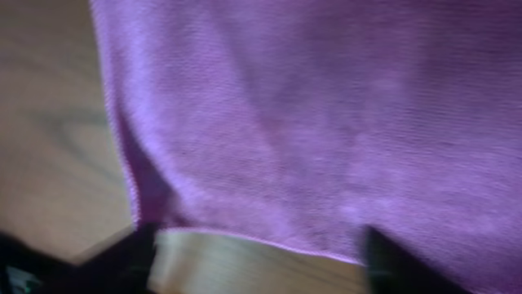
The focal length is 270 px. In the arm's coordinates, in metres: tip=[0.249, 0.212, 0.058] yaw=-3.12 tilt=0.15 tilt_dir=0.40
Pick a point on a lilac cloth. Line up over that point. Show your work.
Lilac cloth: pixel (316, 115)
Where the gripper would land: (274, 153)
Error right in the image: about 0.021 m
Error up in the image: about 0.026 m
Image right, in the arm's axes = (cos(yaw), sin(yaw)) = (cos(-3.12), sin(-3.12)) = (-1.000, -0.022)
Image up, in the arm's axes = (-sin(yaw), cos(yaw)) = (0.022, -1.000)
Move = error right * image right + error up * image up = 0.021 * (-1.000, -0.022) + 0.026 * (0.022, -1.000) = (-0.020, -0.026) m
New position = tip + move = (0.249, 0.212) + (-0.020, -0.026) = (0.229, 0.186) m
Length of the move = sqrt((-0.020)^2 + (-0.026)^2) = 0.033 m
Lined up before the move (within 0.02 m)? 0.033 >= 0.02, so no
